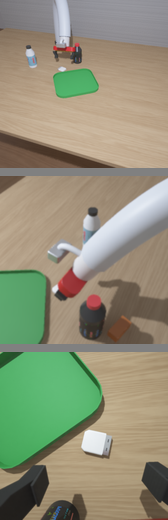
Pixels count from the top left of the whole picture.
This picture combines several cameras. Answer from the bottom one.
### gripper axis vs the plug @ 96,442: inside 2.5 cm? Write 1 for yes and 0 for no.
1

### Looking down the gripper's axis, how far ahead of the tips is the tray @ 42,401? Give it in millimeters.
116 mm

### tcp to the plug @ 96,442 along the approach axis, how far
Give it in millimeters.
64 mm

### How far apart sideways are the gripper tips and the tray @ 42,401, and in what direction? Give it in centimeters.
left 9.2 cm

